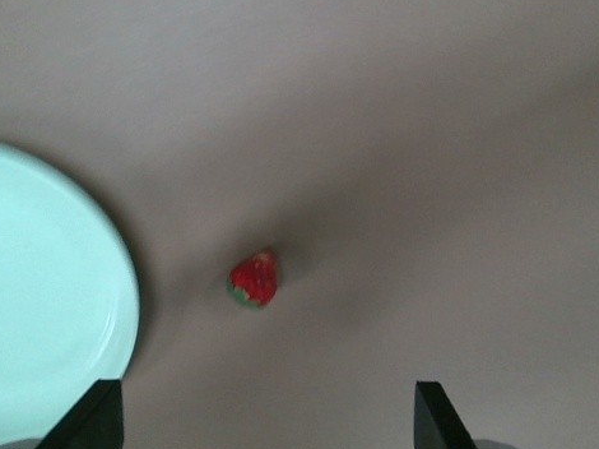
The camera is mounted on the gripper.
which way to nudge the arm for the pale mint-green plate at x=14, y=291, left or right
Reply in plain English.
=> The pale mint-green plate lies to the gripper's left.
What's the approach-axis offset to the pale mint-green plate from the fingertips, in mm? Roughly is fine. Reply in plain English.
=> Moving straight along its axis, the tool tip reaches the level of the pale mint-green plate after 143mm.
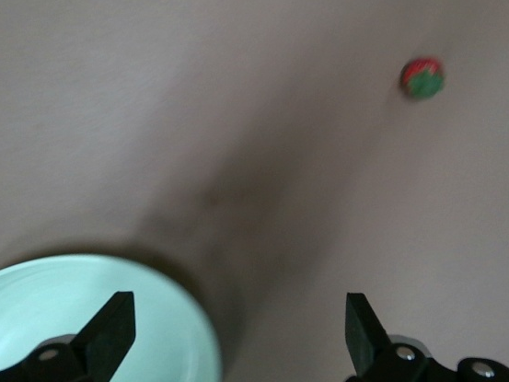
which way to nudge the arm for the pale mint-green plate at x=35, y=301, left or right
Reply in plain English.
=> The pale mint-green plate lies to the gripper's left.
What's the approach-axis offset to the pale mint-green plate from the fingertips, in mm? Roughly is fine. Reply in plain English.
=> Moving straight along its axis, the tool tip reaches the level of the pale mint-green plate after 77mm.
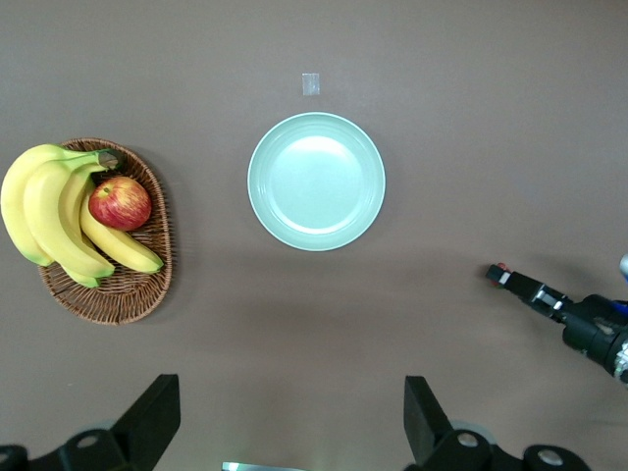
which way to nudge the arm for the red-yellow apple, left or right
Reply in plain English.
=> The red-yellow apple lies to the gripper's left.
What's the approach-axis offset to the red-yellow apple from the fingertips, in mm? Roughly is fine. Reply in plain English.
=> Moving straight along its axis, the tool tip reaches the level of the red-yellow apple after 348mm.
